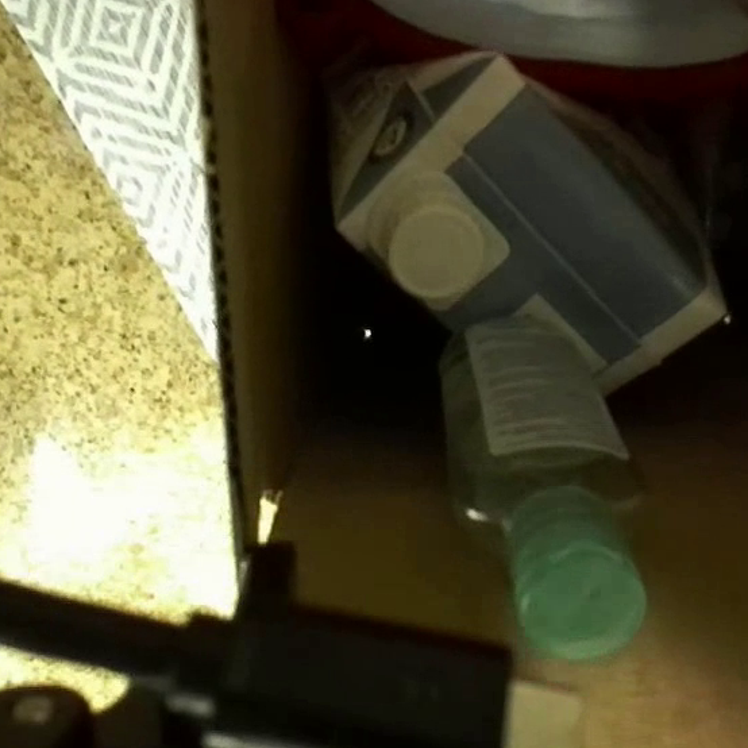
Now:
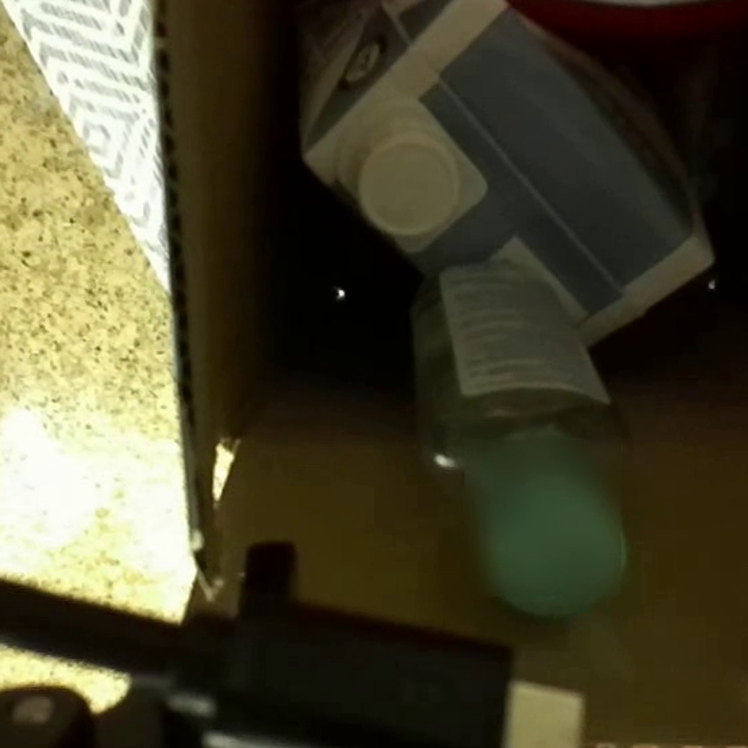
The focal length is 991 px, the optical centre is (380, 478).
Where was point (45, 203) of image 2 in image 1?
[80, 252]
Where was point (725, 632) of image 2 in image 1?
[743, 675]
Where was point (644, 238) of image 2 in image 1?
[659, 294]
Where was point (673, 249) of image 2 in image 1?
[687, 302]
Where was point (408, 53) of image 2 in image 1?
[434, 129]
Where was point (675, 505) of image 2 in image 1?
[693, 552]
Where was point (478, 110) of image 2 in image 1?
[499, 178]
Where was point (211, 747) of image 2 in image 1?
on the gripper
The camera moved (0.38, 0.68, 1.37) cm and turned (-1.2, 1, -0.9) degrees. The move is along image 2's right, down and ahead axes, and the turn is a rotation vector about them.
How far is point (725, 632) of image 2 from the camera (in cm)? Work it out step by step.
In image 1: (743, 675)
Lens distortion: small
With the camera's turn undone = (743, 675) rotated by (1.2, -1, 0.9) degrees = (719, 658)
Parallax in y = 658 - 632 = 26 px
Pixels from centre = 658 - 478 = 180 px
Depth = (focal length * move down - pixels from centre * move ahead) / parallax = (991 * 0.68 - 180 * 1.37) / 26 = (673.88 - 246.6) / 26 = 427.28 / 26 = 16.4 cm
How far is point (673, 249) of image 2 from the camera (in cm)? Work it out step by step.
In image 1: (687, 302)
Lens distortion: small
With the camera's turn undone = (687, 302) rotated by (1.2, -1, 0.9) degrees = (672, 286)
Parallax in y = 286 - 249 = 37 px
Pixels from centre = 286 - 478 = -192 px
Depth = (focal length * move down - pixels from centre * move ahead) / parallax = (991 * 0.68 - (-192) * 1.37) / 37 = (673.88 - (-263.04)) / 37 = 936.92 / 37 = 25.3 cm
